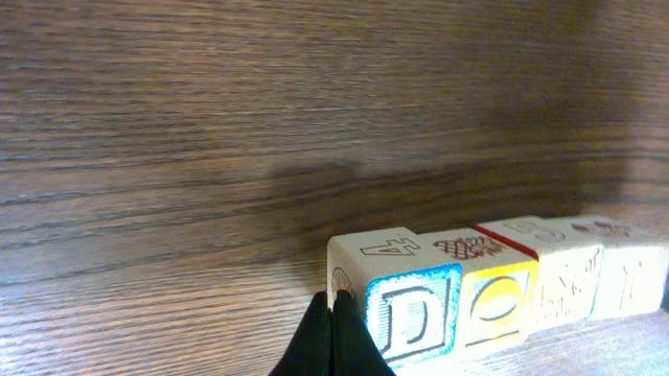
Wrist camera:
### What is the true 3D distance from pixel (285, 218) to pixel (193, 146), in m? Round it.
My estimate is 0.03 metres.

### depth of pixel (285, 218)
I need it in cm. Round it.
Its depth is about 11 centimetres.

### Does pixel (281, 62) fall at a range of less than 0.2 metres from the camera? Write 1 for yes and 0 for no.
1

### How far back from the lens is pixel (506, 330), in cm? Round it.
About 11 centimetres from the camera.

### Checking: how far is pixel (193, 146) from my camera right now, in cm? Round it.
Depth: 9 centimetres.

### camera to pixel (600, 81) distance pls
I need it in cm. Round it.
Somewhere near 14 centimetres.

